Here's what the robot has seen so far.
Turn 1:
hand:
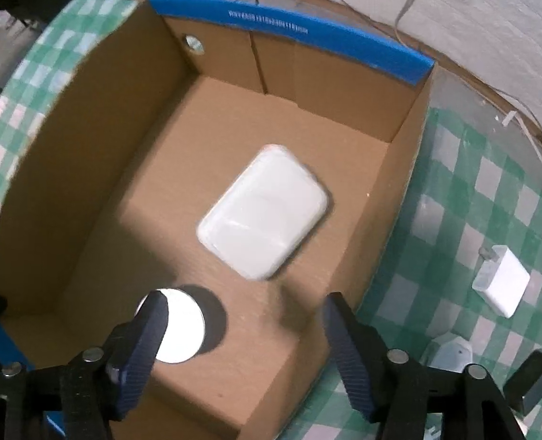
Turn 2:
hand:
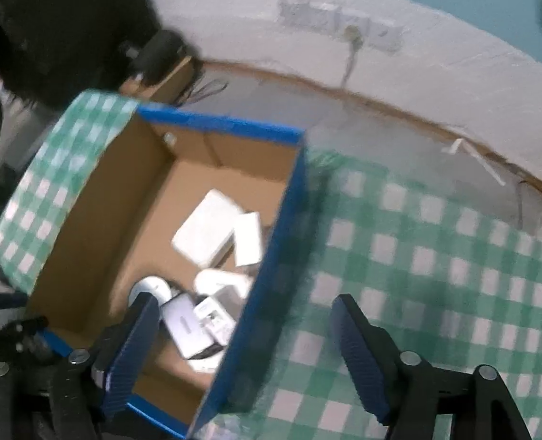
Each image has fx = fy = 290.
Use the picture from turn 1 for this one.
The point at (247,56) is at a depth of 213 millimetres.
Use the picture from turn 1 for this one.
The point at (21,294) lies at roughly 181 millimetres from the camera.
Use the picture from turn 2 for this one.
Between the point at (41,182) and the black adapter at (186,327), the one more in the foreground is the black adapter at (186,327).
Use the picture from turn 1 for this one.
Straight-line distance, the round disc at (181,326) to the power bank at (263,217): 102 millimetres.
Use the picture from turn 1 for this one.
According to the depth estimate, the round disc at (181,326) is 199 millimetres from the camera.
